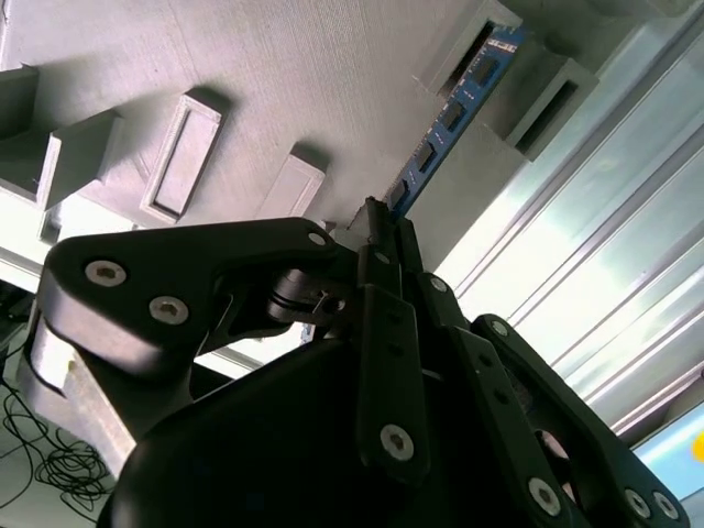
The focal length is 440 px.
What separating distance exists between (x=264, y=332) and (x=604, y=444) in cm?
8.2

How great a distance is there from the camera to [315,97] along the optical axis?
0.582 feet

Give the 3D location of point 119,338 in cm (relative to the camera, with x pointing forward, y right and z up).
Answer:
(6.8, -3.6, -1.2)

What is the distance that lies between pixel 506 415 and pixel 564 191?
153 millimetres

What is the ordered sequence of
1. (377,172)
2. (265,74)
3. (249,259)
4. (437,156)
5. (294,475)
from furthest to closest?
(377,172), (265,74), (437,156), (249,259), (294,475)

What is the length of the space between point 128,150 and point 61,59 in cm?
4.1

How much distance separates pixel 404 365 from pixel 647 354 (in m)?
0.239

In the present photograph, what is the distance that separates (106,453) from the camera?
6.7cm

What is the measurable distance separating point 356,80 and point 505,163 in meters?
0.074

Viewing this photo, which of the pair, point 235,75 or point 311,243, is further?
point 235,75

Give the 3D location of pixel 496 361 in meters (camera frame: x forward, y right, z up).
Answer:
(0.097, 0.033, -0.022)

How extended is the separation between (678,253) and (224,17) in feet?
0.780

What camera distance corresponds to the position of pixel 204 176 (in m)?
0.196

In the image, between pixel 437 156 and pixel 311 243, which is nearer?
pixel 311 243

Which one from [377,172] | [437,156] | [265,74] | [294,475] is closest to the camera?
[294,475]

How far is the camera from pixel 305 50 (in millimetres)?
168

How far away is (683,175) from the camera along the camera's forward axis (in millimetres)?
198

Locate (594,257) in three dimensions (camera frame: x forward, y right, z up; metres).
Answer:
(0.221, 0.124, 0.001)

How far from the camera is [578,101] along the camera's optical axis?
0.155 m

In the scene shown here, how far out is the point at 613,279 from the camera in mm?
227

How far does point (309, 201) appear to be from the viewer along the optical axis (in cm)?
19.0

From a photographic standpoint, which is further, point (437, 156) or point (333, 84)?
point (333, 84)

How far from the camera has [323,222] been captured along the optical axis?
20.5 centimetres
